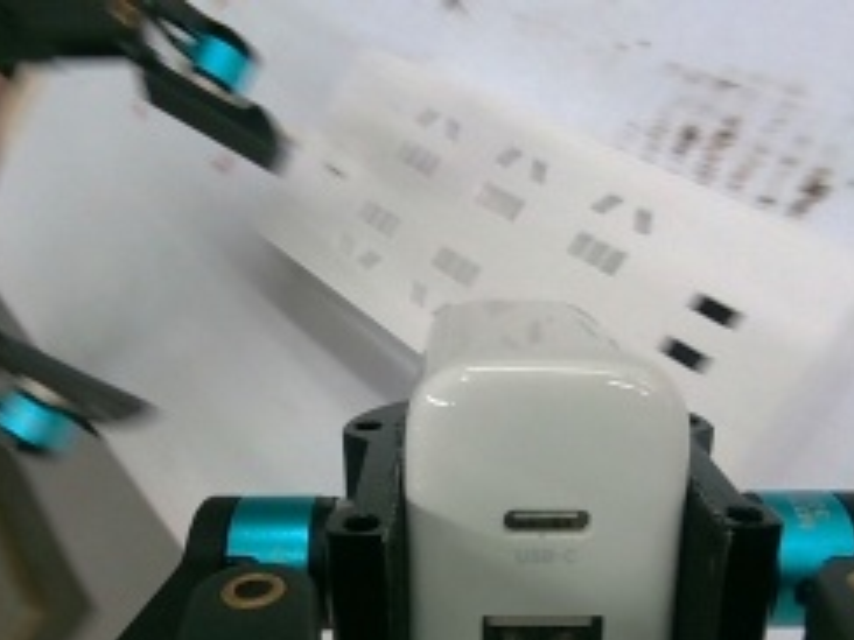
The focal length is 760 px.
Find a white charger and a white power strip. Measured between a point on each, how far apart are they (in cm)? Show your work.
White charger: pixel (547, 428), depth ≈ 8.2 cm
White power strip: pixel (453, 201), depth ≈ 25.7 cm
Gap in the image plane ≈ 7.5 cm
Depth gap = 25.7 − 8.2 = 17.5 cm
Straight-line distance = √(gap in the image plane² + depth gap²) = √(7.5² + 17.5²) = 19.0 cm
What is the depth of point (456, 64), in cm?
31.1
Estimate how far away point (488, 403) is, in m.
0.081
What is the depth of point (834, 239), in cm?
21.8
